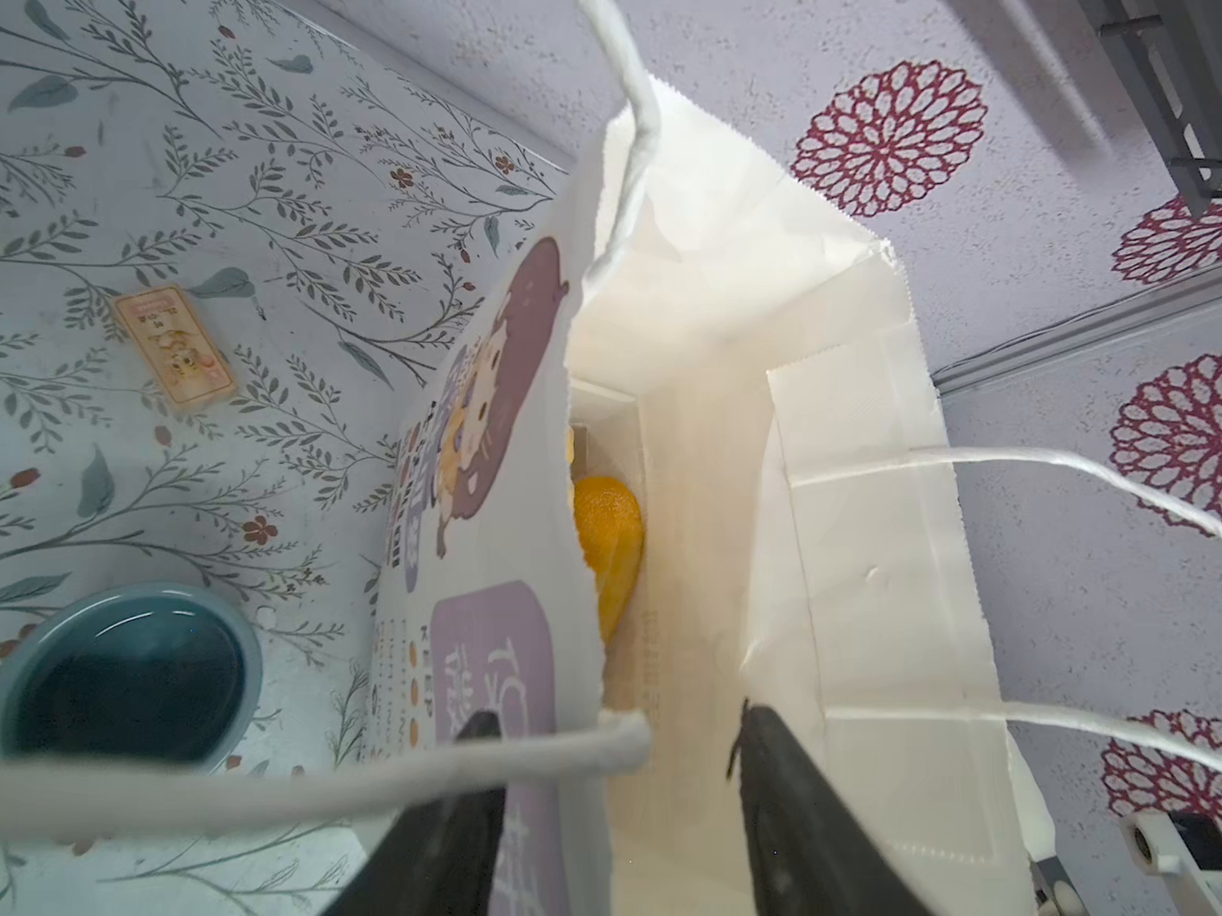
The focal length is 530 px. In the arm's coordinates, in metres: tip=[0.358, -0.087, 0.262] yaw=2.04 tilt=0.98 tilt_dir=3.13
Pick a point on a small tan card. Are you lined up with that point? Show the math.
Small tan card: pixel (157, 313)
Where the gripper would land, going straight down: (625, 742)
Gap right in the picture ≈ -0.123 m
Gap up in the picture ≈ 0.167 m
Picture right, in the arm's axes = (cos(yaw), sin(yaw)) = (cos(2.04), sin(2.04)) = (-0.452, 0.892)
Picture up, in the arm's axes = (-sin(yaw), cos(yaw)) = (-0.892, -0.452)
Move = gap right × picture right + gap up × picture up = -0.123 × (-0.452, 0.892) + 0.167 × (-0.892, -0.452) = (-0.093, -0.185) m
New position = tip + move = (0.358, -0.087) + (-0.093, -0.185) = (0.265, -0.272) m
Length of the move = √((-0.093)² + (-0.185)²) = 0.207 m
Lined up (within 0.02 m)? 0.207 ≥ 0.02, so no
